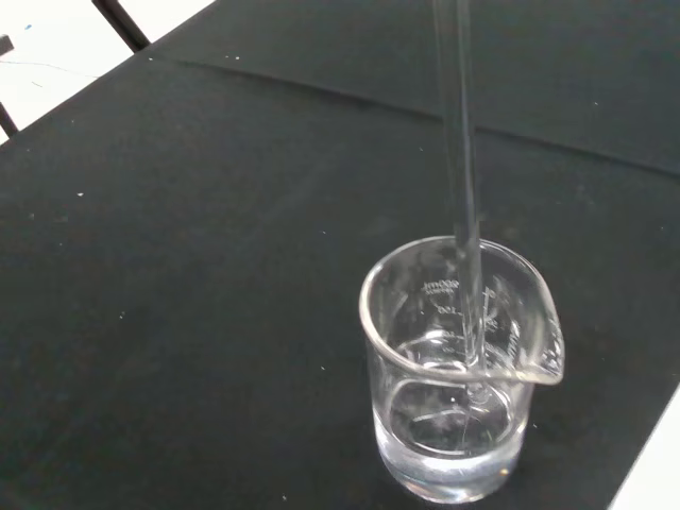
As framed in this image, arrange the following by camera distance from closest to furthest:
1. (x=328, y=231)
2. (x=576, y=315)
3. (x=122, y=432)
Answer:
(x=122, y=432) → (x=576, y=315) → (x=328, y=231)

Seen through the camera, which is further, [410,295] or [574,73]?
[574,73]

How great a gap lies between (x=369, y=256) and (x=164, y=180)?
0.164 metres

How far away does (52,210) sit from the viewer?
43.6 centimetres

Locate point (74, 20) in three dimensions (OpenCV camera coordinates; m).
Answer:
(-0.924, -0.813, 2.260)

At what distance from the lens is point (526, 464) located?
0.939ft

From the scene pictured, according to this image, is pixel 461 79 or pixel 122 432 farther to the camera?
pixel 461 79

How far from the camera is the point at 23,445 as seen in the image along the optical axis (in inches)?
12.34

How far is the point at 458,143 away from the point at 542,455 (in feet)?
0.763

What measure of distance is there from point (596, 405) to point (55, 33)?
234.0cm

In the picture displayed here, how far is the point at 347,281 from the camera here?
0.371 meters

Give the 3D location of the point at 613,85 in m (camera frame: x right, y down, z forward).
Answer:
(0.201, -0.127, 0.488)

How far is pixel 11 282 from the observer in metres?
0.392

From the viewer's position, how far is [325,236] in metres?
0.399

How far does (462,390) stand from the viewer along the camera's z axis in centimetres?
26.0

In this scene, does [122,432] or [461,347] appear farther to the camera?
[122,432]

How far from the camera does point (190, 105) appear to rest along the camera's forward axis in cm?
51.5

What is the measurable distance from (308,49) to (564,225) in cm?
28.9

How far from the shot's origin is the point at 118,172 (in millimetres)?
461

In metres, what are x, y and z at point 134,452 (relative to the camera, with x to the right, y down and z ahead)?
(-0.097, 0.092, 0.306)

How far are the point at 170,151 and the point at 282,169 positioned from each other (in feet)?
0.291

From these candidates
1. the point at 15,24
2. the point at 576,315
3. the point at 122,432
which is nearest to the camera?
the point at 122,432

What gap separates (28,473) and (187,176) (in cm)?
21.9
